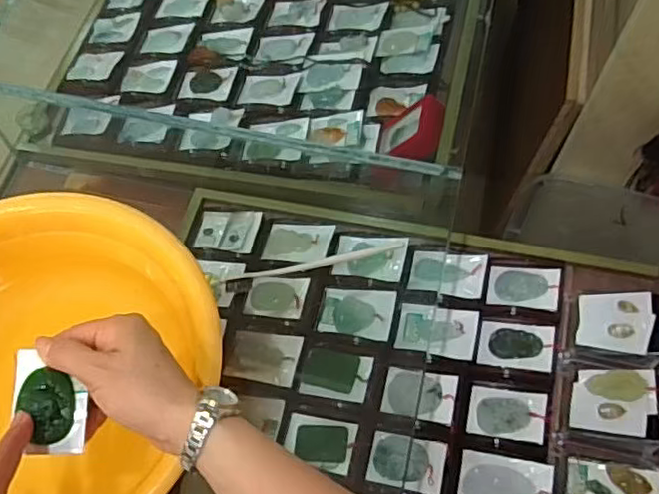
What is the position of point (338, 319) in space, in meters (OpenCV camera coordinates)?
(0.009, 0.077, 0.659)

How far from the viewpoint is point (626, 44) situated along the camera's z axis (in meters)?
0.906

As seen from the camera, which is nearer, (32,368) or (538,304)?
(32,368)

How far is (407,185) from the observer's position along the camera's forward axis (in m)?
0.729

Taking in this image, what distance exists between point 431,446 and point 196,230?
0.359 meters

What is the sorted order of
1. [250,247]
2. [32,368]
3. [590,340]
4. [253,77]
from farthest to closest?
1. [253,77]
2. [250,247]
3. [590,340]
4. [32,368]

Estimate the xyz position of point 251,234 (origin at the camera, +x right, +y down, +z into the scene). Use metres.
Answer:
(-0.089, -0.013, 0.709)

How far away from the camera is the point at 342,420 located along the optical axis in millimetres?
614

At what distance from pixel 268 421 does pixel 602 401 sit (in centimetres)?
31.4

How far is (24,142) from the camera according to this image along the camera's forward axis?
2.673ft

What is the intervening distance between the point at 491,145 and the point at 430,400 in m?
1.176

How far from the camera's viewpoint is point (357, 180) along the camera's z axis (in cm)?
75.4

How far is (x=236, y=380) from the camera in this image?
2.088ft

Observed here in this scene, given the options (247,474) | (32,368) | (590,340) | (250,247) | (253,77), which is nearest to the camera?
(247,474)

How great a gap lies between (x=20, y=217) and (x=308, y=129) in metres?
0.349

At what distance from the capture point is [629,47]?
0.905 metres

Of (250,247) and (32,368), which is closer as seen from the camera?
(32,368)

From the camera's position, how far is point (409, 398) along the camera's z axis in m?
0.619

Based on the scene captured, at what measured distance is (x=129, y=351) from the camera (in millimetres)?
394

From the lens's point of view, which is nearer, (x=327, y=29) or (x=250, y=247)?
(x=250, y=247)

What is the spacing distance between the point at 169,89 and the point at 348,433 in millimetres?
496

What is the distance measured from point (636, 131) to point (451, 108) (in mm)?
496

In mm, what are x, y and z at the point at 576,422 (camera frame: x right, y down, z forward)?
(234, 169, 608)
